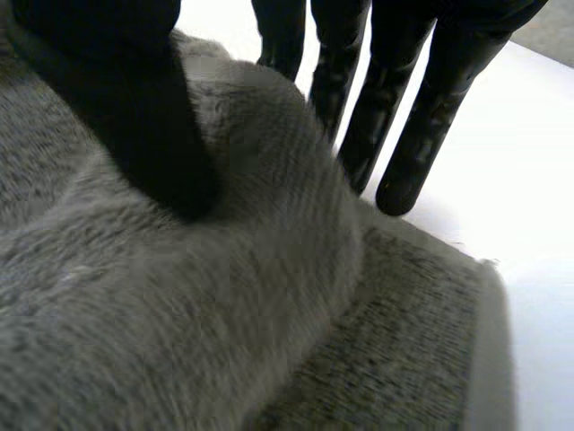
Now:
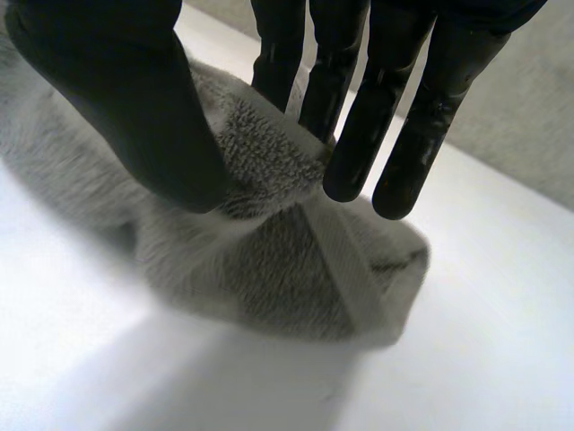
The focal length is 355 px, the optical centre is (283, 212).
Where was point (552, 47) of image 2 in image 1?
out of view
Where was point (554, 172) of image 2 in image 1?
out of view
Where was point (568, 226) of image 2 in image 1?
out of view
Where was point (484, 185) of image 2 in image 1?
out of view
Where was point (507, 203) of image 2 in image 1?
out of view
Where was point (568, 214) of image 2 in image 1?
out of view
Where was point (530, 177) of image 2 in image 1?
out of view
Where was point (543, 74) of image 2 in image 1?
out of view
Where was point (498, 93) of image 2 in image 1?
out of view
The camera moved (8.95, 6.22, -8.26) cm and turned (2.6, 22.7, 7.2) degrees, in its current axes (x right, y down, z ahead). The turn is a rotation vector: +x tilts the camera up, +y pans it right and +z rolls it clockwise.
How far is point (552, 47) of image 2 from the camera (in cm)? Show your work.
In image 1: out of view, so can't triangulate
Estimated depth ~ 49.4 cm
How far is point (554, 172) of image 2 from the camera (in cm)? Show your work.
In image 1: out of view, so can't triangulate
Estimated depth ~ 53.9 cm
